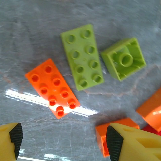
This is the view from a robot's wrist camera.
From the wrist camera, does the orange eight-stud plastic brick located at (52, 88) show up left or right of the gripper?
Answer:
Left.
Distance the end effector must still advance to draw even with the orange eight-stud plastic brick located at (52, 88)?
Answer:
54 millimeters.
